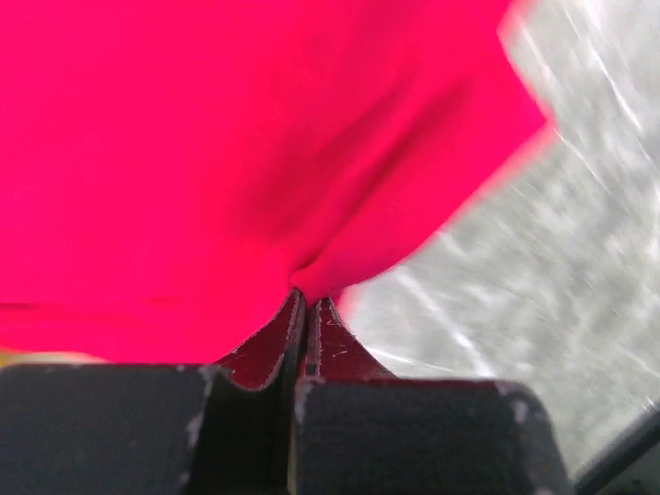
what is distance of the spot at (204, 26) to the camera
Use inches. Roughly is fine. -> 6 inches.
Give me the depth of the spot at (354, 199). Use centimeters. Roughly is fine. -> 19 centimeters.
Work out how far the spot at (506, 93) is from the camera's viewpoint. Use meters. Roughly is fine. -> 0.17 meters.
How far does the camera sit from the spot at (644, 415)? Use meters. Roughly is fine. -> 0.27 meters.
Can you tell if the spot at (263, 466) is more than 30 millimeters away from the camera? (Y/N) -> Y.
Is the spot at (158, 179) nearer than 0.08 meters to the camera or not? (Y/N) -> N.
